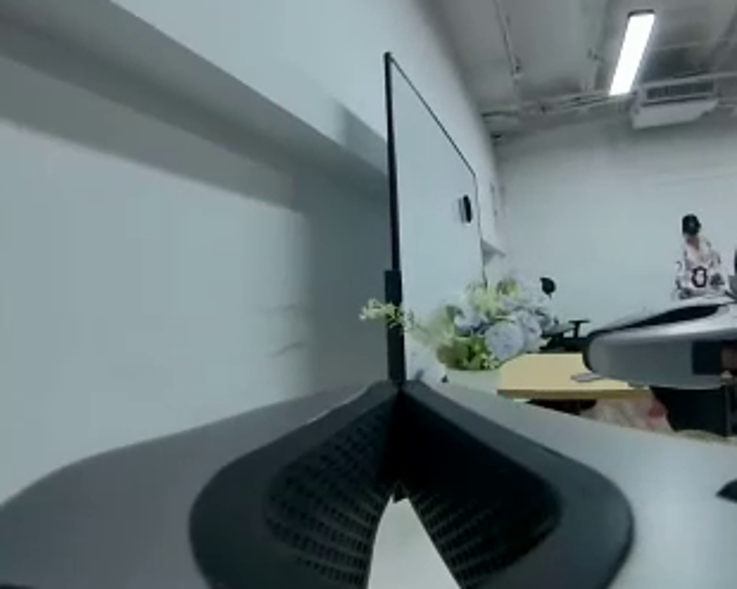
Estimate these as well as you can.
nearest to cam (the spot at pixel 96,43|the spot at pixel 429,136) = The spot at pixel 96,43.
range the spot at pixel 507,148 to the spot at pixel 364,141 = 13.8 feet.
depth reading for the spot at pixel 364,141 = 3.5 feet.
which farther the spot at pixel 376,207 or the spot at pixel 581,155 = The spot at pixel 581,155.
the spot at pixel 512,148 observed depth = 14.5 feet.
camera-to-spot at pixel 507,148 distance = 14.6 feet.
